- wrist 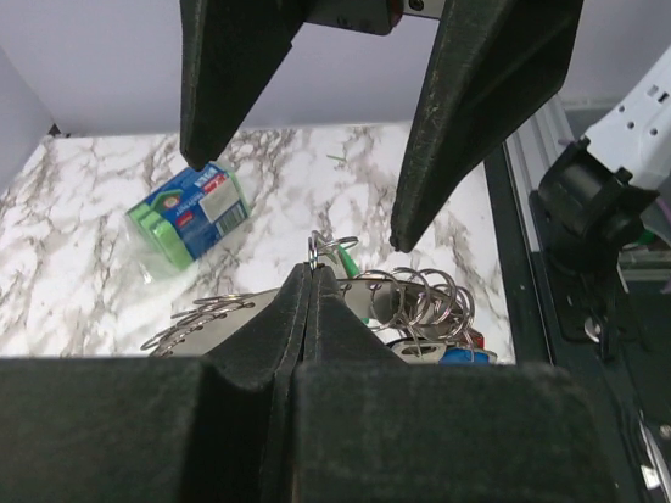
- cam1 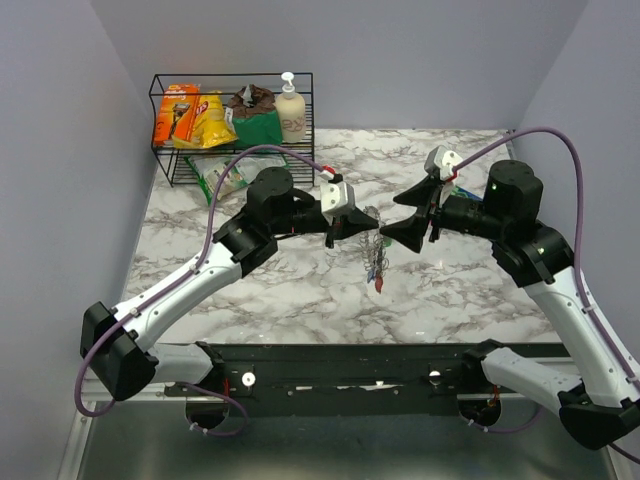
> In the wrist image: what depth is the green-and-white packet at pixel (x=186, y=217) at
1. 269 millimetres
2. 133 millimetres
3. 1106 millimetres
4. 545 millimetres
4.
